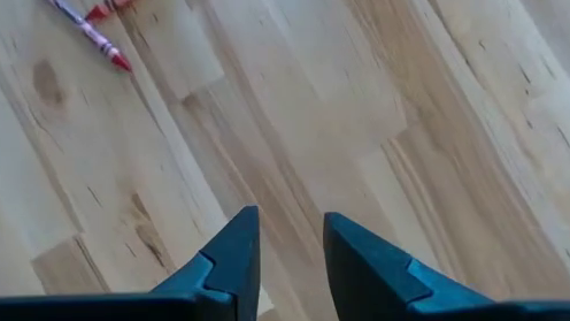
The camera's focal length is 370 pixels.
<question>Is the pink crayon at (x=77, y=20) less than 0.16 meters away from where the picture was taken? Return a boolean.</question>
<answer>false</answer>
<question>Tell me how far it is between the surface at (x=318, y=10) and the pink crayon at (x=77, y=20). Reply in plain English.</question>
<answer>That's roughly 0.158 meters.</answer>
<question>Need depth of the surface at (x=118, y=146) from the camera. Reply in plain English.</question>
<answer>0.241 meters from the camera.</answer>
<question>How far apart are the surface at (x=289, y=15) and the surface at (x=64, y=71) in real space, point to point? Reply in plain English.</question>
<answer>Roughly 0.155 meters in a straight line.</answer>
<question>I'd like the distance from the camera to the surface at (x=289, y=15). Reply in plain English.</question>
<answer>That's 0.239 meters.</answer>
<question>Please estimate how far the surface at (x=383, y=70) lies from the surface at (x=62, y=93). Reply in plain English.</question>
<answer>Roughly 0.212 meters.</answer>
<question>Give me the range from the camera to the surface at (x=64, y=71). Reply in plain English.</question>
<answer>It's 0.244 meters away.</answer>
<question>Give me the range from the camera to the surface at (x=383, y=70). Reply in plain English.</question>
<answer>The camera is 0.236 meters from the surface at (x=383, y=70).</answer>
